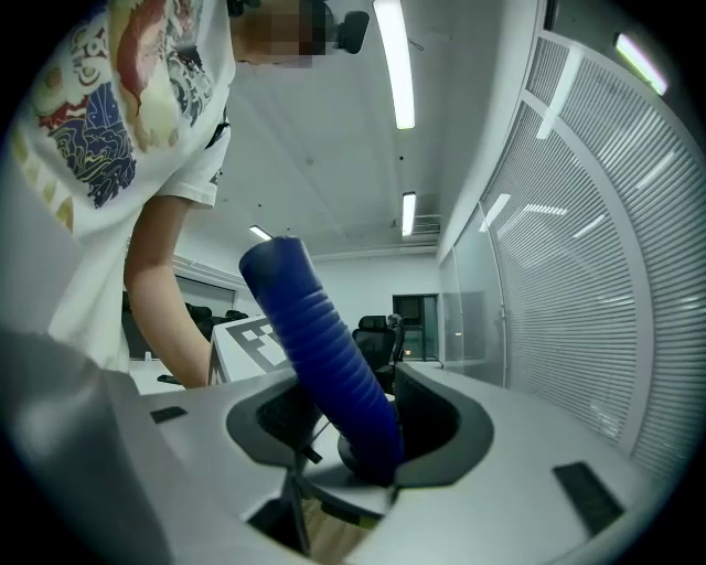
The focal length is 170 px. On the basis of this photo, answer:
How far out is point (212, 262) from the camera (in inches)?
143.83

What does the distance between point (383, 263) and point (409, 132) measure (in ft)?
10.29

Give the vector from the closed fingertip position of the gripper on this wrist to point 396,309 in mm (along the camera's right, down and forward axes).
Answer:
(1096, 734, 4344)

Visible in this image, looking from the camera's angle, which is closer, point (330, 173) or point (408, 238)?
point (330, 173)

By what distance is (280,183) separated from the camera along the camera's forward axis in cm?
288.6

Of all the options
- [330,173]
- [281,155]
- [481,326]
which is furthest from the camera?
[330,173]

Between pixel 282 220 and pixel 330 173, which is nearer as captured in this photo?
pixel 330 173

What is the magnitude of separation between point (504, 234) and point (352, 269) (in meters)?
3.79

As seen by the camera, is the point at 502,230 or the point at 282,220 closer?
the point at 502,230

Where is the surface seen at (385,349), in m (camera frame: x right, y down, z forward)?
(0.296, 0.711, 1.636)

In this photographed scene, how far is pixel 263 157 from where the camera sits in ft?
7.32

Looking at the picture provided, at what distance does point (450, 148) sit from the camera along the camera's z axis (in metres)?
2.09

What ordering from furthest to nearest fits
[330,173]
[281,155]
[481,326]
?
[330,173] > [281,155] > [481,326]

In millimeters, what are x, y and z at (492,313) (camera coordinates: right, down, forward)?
(1498, 365, 1514)

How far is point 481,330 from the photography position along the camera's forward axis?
174.9 cm

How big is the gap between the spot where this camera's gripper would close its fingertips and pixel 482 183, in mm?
2345

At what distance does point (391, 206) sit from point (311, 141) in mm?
2182

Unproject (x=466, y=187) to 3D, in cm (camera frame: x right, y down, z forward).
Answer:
(158.9, -137.2, 196.7)

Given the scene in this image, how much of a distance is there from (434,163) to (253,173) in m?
3.38

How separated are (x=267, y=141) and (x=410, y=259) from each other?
13.517 feet

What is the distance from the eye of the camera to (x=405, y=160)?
8.040ft

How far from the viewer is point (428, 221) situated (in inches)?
147.10

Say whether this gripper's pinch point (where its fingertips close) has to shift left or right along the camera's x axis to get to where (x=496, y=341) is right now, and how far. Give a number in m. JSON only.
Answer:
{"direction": "right", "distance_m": 1.469}

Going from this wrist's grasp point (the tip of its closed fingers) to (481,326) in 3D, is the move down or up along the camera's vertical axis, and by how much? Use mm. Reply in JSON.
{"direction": "down", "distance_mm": 515}

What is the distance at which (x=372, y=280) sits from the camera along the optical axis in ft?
14.87

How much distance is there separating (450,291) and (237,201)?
5.18 metres

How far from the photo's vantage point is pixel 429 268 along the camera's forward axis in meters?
4.25
